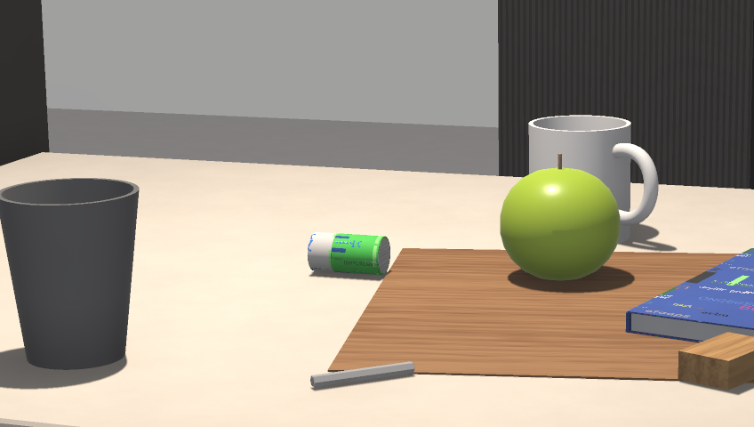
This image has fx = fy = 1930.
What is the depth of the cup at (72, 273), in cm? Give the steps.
True span ≈ 6.7 cm
Edge pixels: (11, 273), (132, 273)
Span in pixels = 132 - 11 = 121 px
Distance = focal length × true span / span in pixels = 1930 × 6.7 / 121 = 106.9 cm
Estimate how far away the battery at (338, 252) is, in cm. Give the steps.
True span ≈ 5.5 cm
Edge pixels: (307, 251), (390, 256)
Span in pixels = √((390 - 307)² + (256 - 251)²) = 83 px
Distance = focal length × true span / span in pixels = 1930 × 5.5 / 83 = 127.9 cm
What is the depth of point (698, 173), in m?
2.67
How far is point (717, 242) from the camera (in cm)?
136.5
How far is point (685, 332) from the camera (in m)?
1.11
